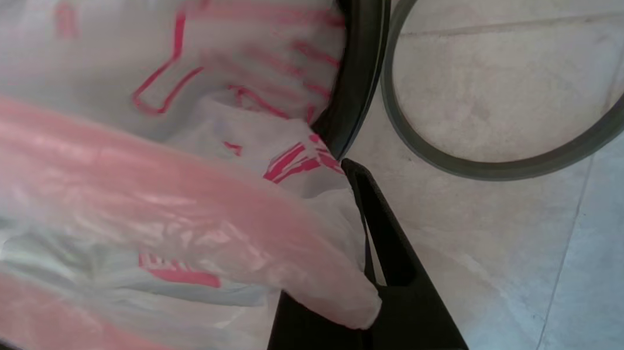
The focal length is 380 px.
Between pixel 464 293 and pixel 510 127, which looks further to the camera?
pixel 464 293

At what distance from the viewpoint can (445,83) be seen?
0.396 m

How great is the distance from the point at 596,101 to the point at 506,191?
13.1 centimetres

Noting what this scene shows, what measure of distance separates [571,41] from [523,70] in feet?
0.148

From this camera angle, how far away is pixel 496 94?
0.392 m

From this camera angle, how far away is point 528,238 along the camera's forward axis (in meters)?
0.480

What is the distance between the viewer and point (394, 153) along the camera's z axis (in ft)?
1.470

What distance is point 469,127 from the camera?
0.416 metres

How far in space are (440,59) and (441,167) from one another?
126mm

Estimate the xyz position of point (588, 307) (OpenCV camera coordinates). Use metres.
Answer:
(0.391, 0.188, 0.521)

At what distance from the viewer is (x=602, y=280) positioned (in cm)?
49.0

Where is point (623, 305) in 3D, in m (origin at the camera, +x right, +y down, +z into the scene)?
(0.426, 0.179, 0.505)

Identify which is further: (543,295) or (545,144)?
(543,295)

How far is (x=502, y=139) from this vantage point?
0.417 m

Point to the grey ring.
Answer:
(518, 165)

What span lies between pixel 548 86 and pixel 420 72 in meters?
0.127

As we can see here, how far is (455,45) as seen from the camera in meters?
0.374
